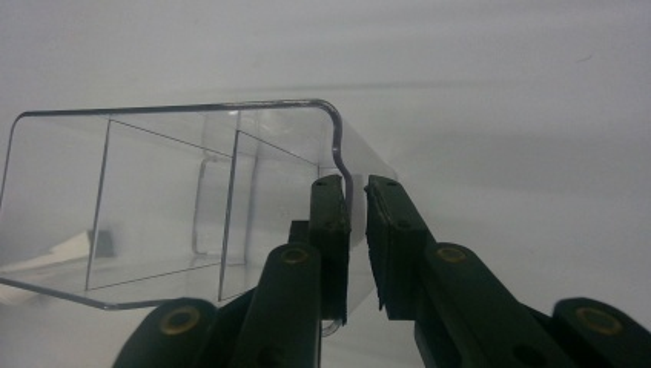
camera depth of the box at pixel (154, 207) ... 22.1 centimeters
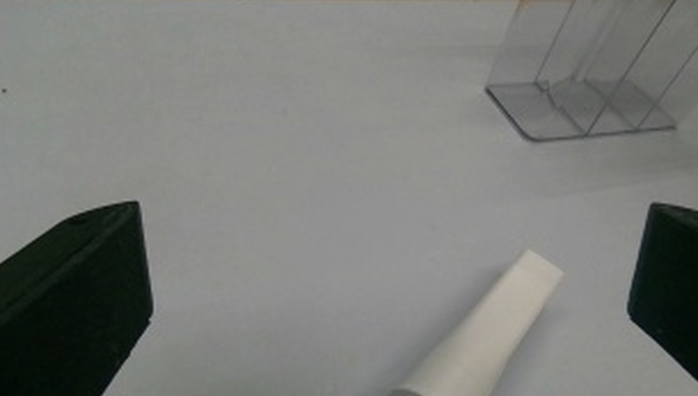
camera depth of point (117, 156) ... 23.3 centimeters
